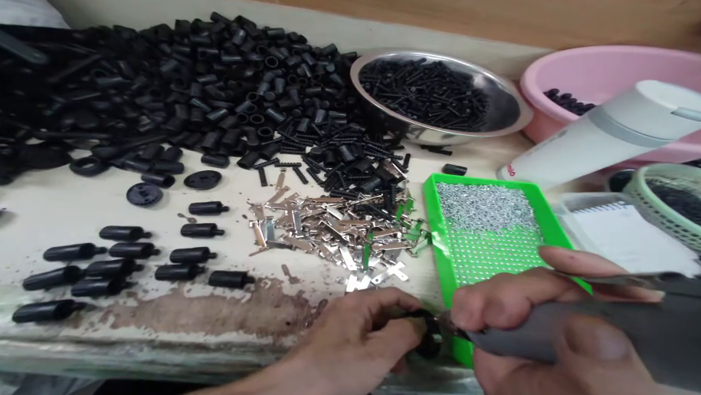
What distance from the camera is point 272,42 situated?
0.357 m

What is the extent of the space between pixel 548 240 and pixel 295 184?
320 millimetres

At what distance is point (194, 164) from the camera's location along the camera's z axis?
0.295 meters

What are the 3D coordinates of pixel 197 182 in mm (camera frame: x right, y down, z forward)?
(-182, -25, 272)

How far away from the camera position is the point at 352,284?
25.3 centimetres

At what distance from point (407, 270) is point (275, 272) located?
140mm

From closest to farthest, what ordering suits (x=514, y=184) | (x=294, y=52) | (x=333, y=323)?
1. (x=333, y=323)
2. (x=514, y=184)
3. (x=294, y=52)

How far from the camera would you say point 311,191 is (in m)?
0.302

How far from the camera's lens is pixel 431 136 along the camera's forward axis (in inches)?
14.24

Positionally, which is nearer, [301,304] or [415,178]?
[301,304]

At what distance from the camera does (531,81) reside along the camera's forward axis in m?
0.367

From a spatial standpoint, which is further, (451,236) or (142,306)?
(451,236)

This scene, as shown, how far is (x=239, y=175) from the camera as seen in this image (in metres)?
0.299

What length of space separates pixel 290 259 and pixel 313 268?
0.026 m

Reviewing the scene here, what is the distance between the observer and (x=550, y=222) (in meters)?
0.304

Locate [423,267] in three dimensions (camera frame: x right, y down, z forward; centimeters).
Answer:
(7.9, 10.1, 27.6)

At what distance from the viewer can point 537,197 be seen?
1.055 ft

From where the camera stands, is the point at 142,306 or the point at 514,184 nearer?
the point at 142,306

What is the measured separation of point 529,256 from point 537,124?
27.4 cm

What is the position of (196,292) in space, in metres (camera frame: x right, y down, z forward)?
(-0.144, 0.116, 0.224)

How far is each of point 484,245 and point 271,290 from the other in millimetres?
242

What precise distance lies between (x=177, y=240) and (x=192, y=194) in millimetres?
70

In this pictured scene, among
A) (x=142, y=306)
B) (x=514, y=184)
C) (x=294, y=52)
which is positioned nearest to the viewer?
(x=142, y=306)
